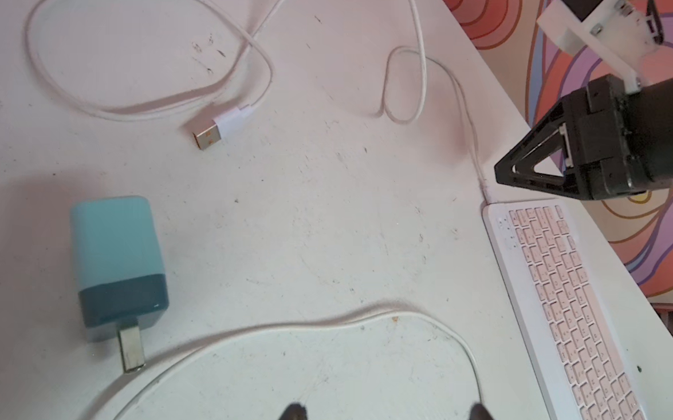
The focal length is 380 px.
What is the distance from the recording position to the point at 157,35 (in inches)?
9.43

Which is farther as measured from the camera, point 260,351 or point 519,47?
point 519,47

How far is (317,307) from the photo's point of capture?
0.23 m

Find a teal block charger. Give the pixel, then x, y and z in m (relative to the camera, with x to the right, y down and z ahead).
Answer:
(118, 264), at (-0.077, 0.018, 0.150)

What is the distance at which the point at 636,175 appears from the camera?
214mm

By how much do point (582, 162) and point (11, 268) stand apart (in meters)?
0.30

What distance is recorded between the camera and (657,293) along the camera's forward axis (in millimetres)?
495

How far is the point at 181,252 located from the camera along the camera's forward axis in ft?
0.66

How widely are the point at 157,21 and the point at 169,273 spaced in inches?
5.71

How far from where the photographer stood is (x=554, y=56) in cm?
44.8

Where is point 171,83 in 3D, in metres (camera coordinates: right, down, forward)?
(-0.092, -0.068, 0.233)

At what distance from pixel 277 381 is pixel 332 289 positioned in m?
0.06

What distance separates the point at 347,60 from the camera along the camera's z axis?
315 millimetres

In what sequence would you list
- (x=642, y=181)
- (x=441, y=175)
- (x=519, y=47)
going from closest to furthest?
(x=642, y=181)
(x=441, y=175)
(x=519, y=47)

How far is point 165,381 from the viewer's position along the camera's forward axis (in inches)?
7.03

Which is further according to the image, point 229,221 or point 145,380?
point 229,221

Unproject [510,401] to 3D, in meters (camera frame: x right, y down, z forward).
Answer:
(0.129, 0.132, 0.270)

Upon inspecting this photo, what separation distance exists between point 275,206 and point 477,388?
0.18 metres
